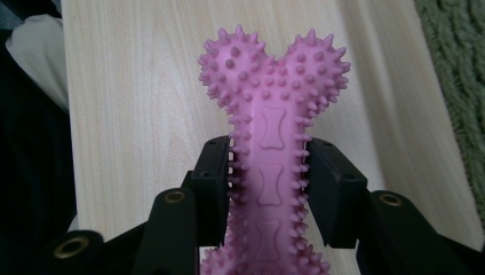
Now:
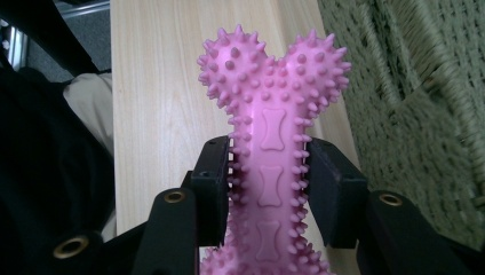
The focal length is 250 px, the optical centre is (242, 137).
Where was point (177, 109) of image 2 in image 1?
[158, 43]
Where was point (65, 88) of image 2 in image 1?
[9, 36]
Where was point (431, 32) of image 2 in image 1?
out of view
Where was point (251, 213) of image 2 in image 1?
moved
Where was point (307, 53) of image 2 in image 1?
moved
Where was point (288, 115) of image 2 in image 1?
moved
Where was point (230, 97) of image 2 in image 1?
moved
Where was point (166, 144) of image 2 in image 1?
[143, 97]
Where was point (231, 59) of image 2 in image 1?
moved
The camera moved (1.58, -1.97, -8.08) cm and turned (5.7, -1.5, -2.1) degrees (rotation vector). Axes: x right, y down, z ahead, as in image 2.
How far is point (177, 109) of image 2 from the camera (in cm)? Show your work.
In image 1: (158, 43)
Lens distortion: small
Without the rotation = (158, 43) rotated by (-5.7, 1.5, 2.1) degrees = (171, 68)
Shift in y = 68 − 109 = -41 px
Pixels from centre = 68 − 137 = -69 px
Depth = (focal length × move down − pixels from centre × move ahead) / shift = (250 × (-1.97) − (-69) × (-8.08)) / (-41) = (-492.5 − 557.52) / (-41) = -1050.02 / (-41) = 25.6 cm
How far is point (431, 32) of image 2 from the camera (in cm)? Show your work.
In image 1: out of view, so can't triangulate
Depth by eye ≈ 11.5 cm
